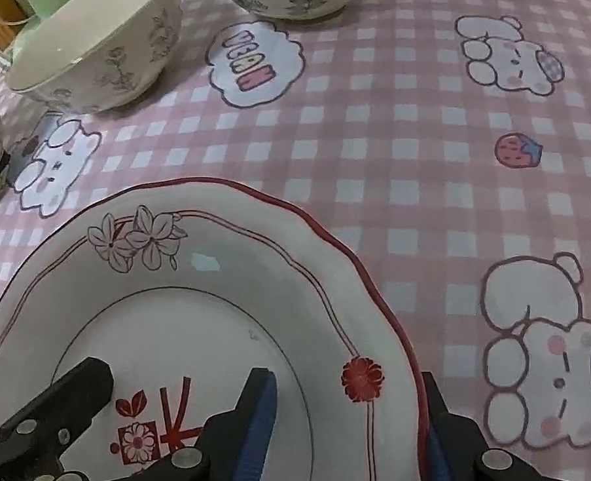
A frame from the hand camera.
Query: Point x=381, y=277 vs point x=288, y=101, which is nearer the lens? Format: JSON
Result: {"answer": "point x=381, y=277"}
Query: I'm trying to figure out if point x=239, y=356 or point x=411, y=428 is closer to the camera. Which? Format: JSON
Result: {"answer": "point x=411, y=428"}
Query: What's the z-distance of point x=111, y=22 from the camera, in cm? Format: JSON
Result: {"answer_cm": 23.8}
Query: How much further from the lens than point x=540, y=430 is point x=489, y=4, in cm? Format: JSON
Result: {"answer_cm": 10.7}
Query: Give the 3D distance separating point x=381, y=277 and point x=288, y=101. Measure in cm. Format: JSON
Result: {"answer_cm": 11.3}
